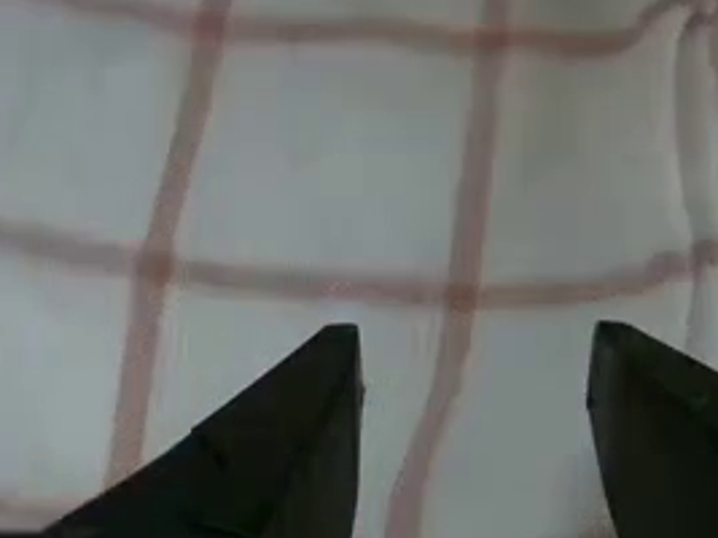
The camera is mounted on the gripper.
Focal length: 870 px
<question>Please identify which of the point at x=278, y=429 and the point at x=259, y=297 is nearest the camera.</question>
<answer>point at x=278, y=429</answer>
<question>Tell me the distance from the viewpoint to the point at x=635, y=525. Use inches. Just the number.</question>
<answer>4</answer>
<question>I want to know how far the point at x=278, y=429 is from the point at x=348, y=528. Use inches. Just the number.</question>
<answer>1</answer>
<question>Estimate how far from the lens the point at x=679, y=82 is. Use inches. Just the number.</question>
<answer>8</answer>
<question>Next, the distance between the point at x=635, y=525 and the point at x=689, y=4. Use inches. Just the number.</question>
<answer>7</answer>
